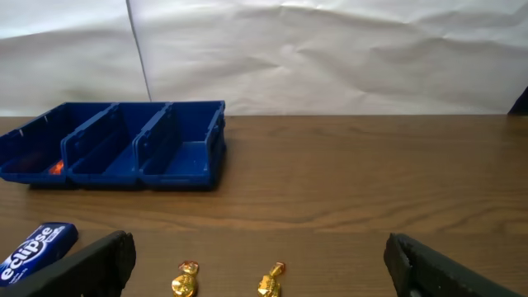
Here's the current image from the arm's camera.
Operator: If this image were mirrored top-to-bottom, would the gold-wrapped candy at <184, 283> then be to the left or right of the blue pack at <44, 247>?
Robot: right
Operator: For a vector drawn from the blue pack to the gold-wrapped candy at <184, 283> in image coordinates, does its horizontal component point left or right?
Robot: right
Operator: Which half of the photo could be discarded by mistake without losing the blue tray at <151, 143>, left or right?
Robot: right
